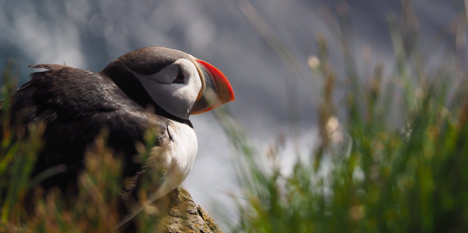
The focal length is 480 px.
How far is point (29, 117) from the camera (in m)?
0.327
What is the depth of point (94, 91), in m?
0.345
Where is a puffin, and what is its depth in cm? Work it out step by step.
Pixel: (122, 114)
Endpoints: (12, 123), (233, 99)
Span in the image = sqrt((233 - 12)^2 + (123 - 99)^2) = 222 px
Real span: about 16.0 cm
Depth = focal length * real span / span in the image = 480 * 16.0 / 222 = 34.6 cm
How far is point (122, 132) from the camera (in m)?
0.326
